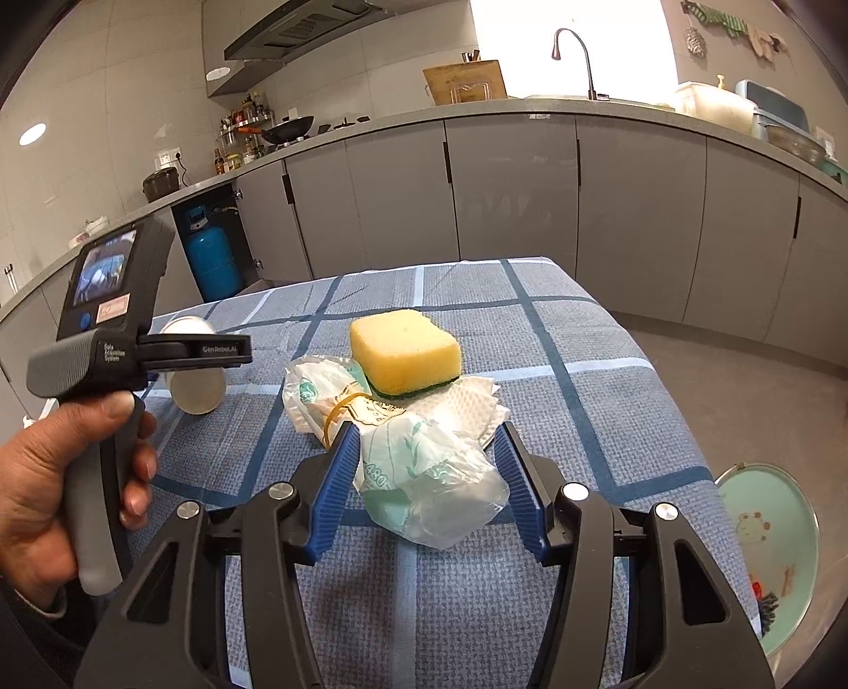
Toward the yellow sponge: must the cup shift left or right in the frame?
Right.

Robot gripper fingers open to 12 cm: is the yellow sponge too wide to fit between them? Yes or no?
No.

